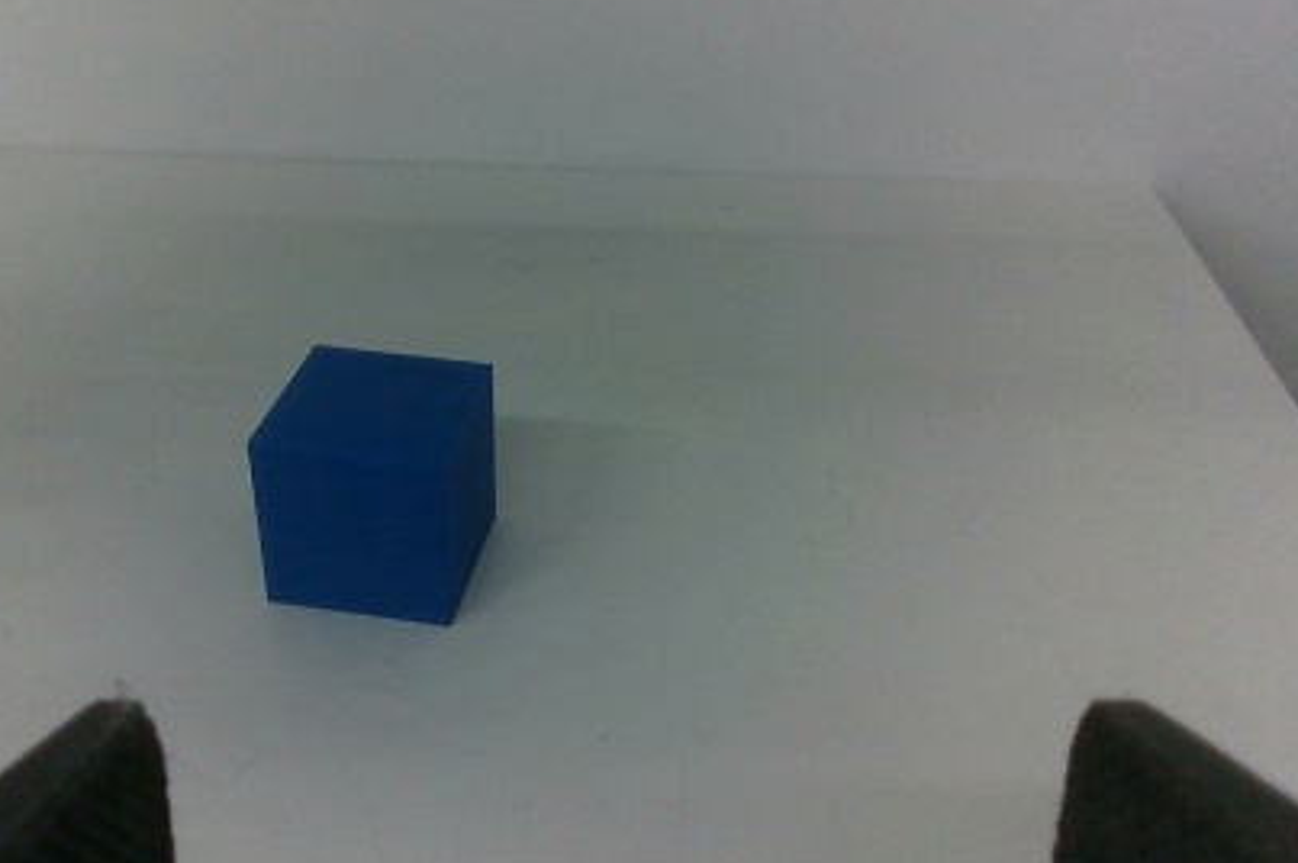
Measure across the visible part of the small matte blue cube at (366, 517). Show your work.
Physical span ≈ 6.8 cm
Opposite edges: (356, 610), (386, 355)
Span in pixels = √((386 − 356)² + (610 − 355)²) = 257 px
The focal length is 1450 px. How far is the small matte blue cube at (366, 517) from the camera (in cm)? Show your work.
Depth = focal length × physical span ÷ span in pixels = 1450 × 6.8 ÷ 257 = 38.4 cm
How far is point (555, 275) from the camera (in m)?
0.56
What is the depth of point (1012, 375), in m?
0.50
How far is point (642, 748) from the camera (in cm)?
35.3
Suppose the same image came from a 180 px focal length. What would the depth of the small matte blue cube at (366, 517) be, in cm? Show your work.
Depth = focal length × physical span ÷ span in pixels = 180 × 6.8 ÷ 257 = 4.8 cm
